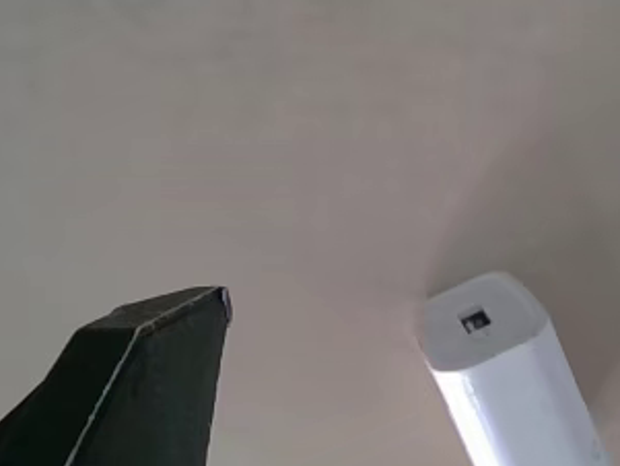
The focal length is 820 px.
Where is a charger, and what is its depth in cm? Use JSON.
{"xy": [524, 423], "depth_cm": 15.1}
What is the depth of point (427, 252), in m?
0.170
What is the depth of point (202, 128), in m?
0.157
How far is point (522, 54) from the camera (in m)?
0.166
